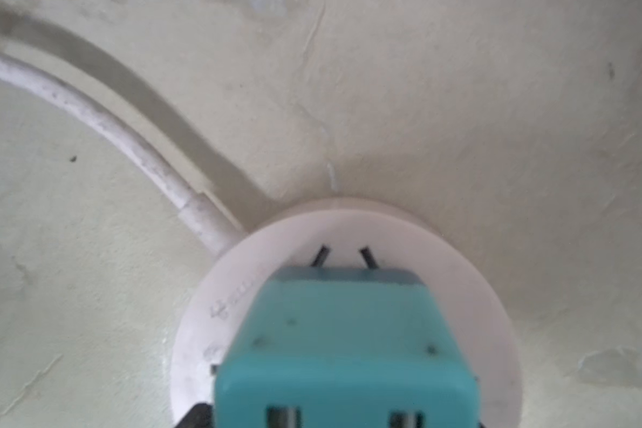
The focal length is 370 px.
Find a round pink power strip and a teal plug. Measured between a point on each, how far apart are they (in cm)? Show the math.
Round pink power strip: at (343, 224), depth ≈ 9.7 cm
Teal plug: at (347, 388), depth ≈ 5.2 cm
Gap in the image plane ≈ 2.2 cm
Depth gap = 9.7 - 5.2 = 4.5 cm
Straight-line distance = sqrt(gap in the image plane^2 + depth gap^2) = sqrt(2.2^2 + 4.5^2) = 5.0 cm
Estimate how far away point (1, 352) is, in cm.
13.9
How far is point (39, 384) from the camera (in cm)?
14.0
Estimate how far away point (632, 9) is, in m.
0.11
